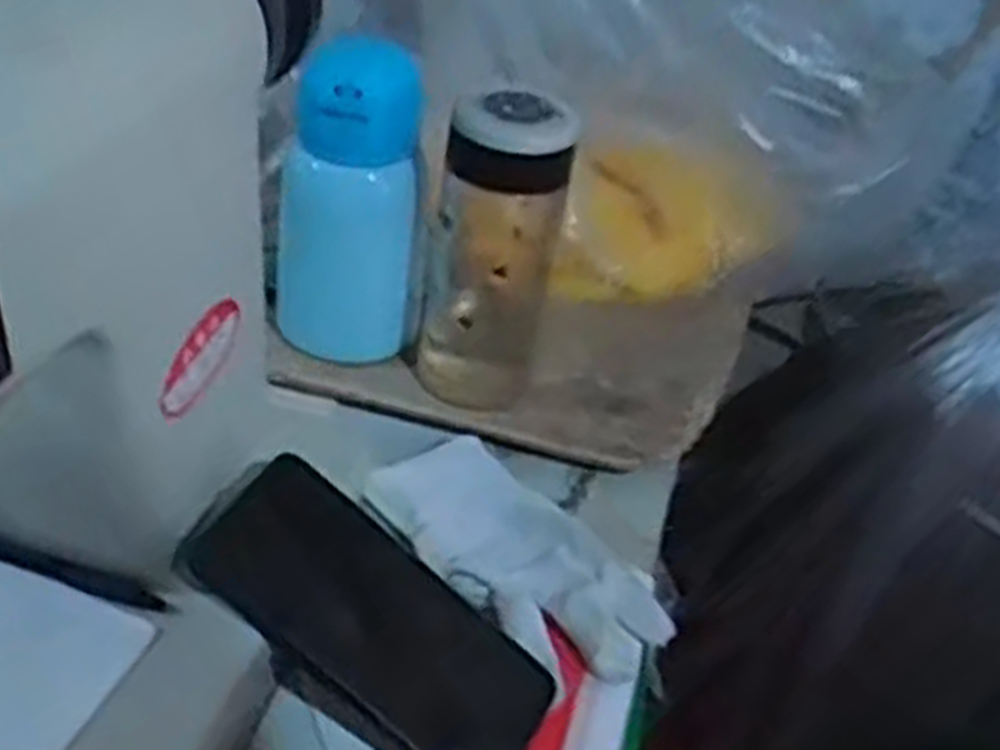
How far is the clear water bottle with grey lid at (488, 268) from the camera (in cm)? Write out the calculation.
Edge pixels: (523, 86), (460, 406)
Physical size ≈ 17.8 cm
Apparent size = √((523 - 460)² + (406 - 86)²) = 326 px
Focal length ≈ 1210 px
Distance from the camera = focal length × physical size / apparent size = 1210 × 17.8 / 326 = 66.1 cm
